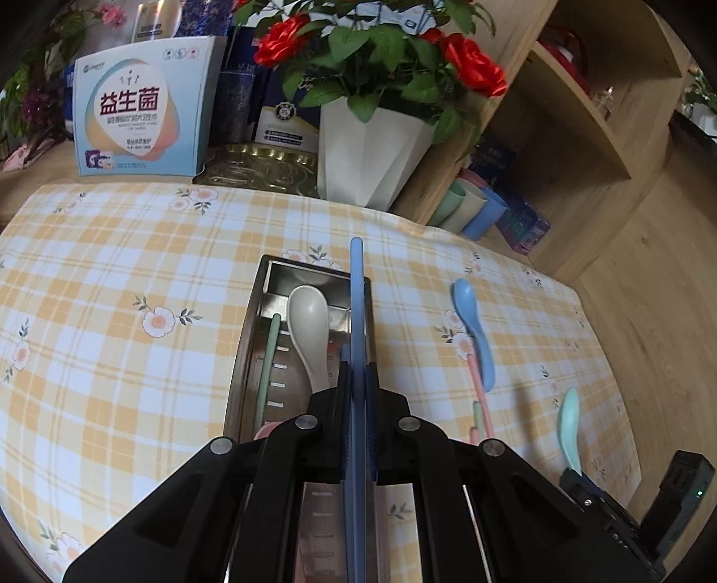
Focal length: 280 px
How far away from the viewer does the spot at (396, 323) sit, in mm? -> about 280 mm
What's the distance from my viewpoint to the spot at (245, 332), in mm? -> about 172 mm
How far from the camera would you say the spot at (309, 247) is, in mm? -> about 306 mm
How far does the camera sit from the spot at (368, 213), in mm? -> about 379 mm
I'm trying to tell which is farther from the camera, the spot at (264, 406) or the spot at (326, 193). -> the spot at (326, 193)
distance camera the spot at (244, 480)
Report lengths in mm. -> about 65 mm
